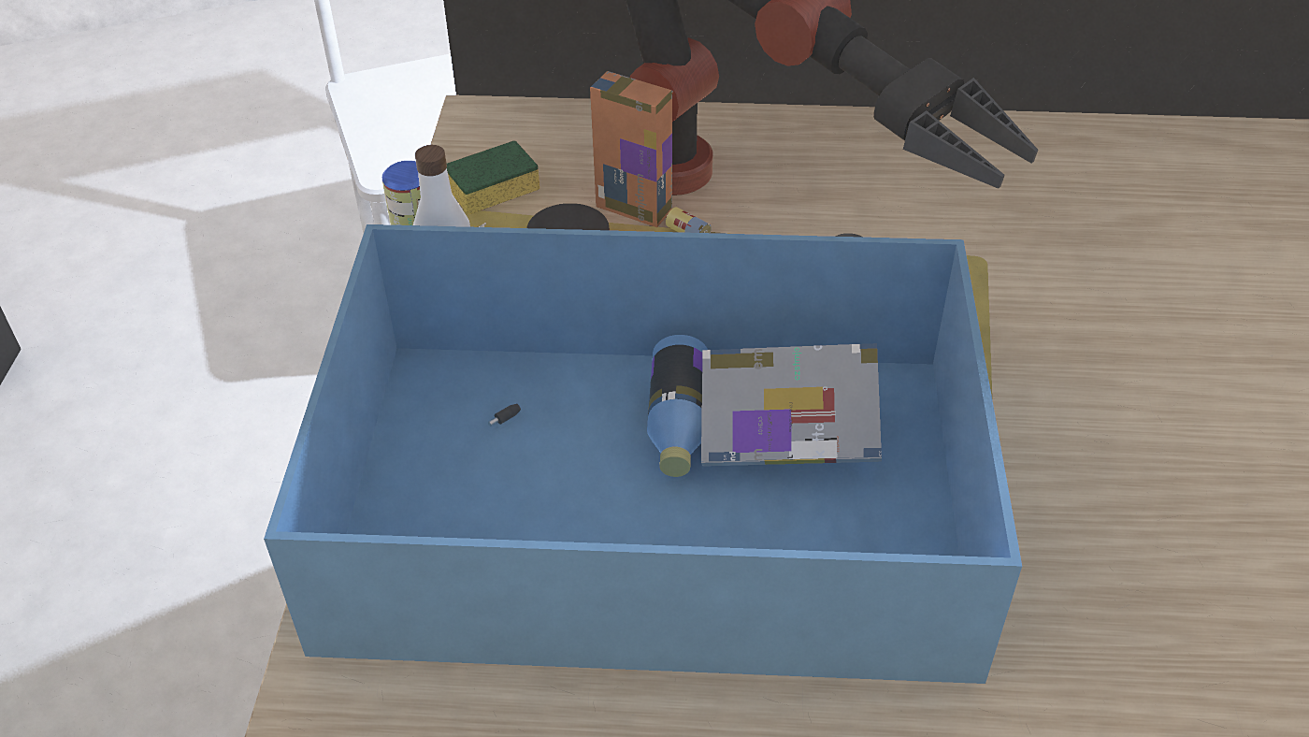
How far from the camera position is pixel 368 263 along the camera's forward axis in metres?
1.320

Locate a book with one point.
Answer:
(790, 405)

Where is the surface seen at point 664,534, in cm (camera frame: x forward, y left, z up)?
(126.3, -0.9, -15.9)

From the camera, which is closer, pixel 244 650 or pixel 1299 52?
pixel 1299 52

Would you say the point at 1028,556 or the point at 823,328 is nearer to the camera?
the point at 1028,556

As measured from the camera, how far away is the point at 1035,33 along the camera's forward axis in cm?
179.7

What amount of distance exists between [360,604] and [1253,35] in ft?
4.616

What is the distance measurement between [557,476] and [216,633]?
1.218 m

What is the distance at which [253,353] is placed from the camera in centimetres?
277.0

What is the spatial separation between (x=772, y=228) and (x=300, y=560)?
2.471ft

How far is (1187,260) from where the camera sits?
1548 millimetres

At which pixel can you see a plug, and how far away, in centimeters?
(505, 414), 136.1 centimeters

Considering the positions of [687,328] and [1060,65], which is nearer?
[687,328]

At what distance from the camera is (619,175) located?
5.156ft

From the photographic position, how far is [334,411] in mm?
1214

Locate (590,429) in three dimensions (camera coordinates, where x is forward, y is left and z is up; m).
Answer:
(1.360, 0.066, -0.063)

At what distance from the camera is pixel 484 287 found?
1378mm

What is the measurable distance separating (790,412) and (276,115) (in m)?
2.478

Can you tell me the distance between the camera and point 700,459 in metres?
1.330
